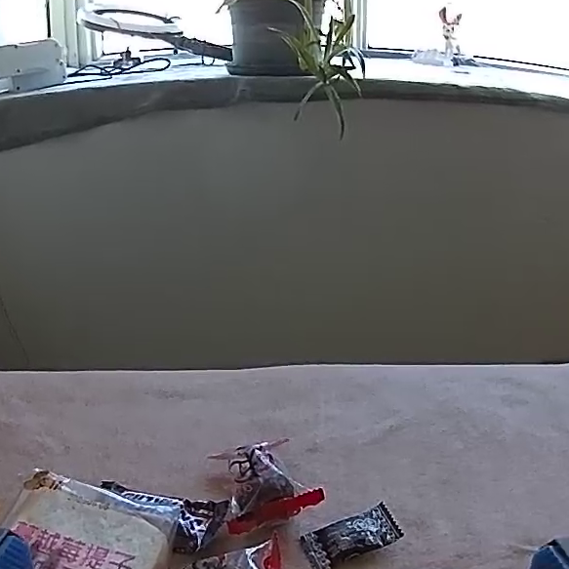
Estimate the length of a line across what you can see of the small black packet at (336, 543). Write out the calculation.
Physical size ≈ 5.4 cm
Opposite edges: (305, 557), (394, 519)
Size in the image = √((394 − 305)² + (557 − 519)²) = 97 px
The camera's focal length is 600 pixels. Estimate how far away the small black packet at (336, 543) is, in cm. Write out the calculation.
Distance from the camera = focal length × physical size ÷ size in the image = 600 × 5.4 ÷ 97 = 33.4 cm
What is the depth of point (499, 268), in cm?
86.1
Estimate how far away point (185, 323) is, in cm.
89.4
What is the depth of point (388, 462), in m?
0.379
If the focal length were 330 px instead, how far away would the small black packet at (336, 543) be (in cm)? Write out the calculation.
Distance from the camera = focal length × physical size ÷ size in the image = 330 × 5.4 ÷ 97 = 18.4 cm
